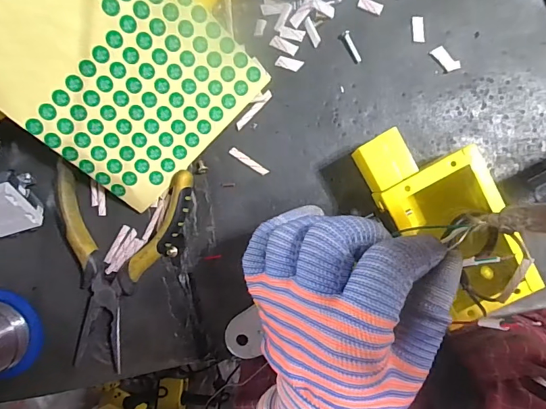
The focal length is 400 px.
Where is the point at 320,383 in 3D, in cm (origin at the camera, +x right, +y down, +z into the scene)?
(2.1, 7.9, 16.9)

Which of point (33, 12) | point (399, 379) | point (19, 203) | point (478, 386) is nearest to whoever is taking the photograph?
point (399, 379)

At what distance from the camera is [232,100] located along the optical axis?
0.281 metres

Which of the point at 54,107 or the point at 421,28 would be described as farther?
the point at 421,28

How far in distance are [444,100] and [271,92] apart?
12.1 cm

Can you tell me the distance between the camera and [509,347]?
1.026ft

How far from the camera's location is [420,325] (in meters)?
0.180

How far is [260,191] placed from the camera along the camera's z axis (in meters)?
0.288

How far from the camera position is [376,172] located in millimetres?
247

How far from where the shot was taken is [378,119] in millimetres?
289

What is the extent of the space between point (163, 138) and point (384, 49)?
0.537 feet

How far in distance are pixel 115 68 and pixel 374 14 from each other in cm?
17.6

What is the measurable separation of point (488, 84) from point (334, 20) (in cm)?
11.6

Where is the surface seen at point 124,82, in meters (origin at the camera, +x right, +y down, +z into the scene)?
(-0.093, -0.076, 0.264)

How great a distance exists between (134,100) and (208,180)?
7.0cm

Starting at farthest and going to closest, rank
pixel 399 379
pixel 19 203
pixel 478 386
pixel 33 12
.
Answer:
1. pixel 478 386
2. pixel 19 203
3. pixel 33 12
4. pixel 399 379

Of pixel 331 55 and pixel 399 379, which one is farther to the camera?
pixel 331 55

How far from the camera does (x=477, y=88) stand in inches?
11.33

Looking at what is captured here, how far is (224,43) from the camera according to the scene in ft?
0.890

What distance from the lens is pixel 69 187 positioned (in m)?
0.284

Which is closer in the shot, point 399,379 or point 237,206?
point 399,379

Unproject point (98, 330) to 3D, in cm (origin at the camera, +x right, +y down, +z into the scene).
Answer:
(-12.8, 9.4, 28.9)

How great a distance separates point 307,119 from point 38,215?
199mm
